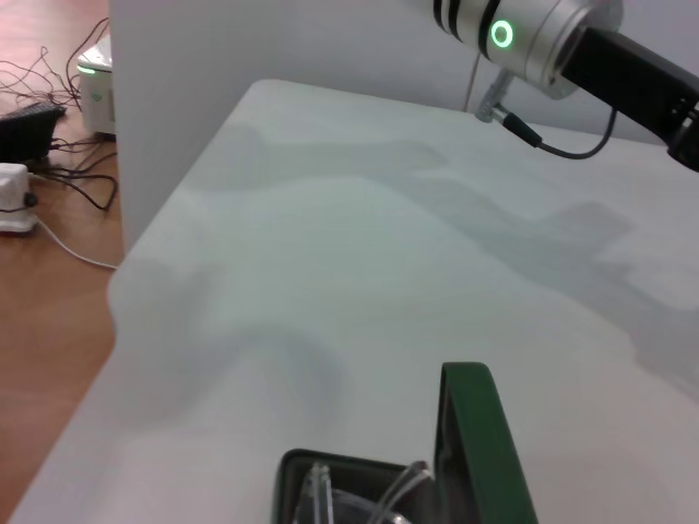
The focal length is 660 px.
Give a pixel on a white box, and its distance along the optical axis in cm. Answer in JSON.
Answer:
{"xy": [13, 199], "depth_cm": 146.3}

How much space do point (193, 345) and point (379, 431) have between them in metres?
0.11

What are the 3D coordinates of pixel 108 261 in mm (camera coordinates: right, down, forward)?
(-552, -8, 1481)

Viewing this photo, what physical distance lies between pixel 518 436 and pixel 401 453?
63 mm

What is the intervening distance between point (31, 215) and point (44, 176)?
0.22 m

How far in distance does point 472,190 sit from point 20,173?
4.081ft

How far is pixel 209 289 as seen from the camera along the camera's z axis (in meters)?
0.38

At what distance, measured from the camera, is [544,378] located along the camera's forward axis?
1.206ft

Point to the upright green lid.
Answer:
(477, 438)

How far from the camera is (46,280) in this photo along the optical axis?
1.41 meters

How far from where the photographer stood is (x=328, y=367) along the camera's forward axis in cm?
34.8

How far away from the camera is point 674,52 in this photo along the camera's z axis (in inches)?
24.92

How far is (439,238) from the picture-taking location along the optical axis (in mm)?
473

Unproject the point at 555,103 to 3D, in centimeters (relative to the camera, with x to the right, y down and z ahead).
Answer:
(20.1, -16.4, 67.4)

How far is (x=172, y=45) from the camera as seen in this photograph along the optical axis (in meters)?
0.69

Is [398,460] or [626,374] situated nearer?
[398,460]

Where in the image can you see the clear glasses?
(324, 495)

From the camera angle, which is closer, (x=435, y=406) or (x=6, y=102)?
(x=435, y=406)

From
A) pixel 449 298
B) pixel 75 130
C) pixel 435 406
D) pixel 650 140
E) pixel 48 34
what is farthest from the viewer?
pixel 48 34

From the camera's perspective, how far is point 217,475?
0.932 feet
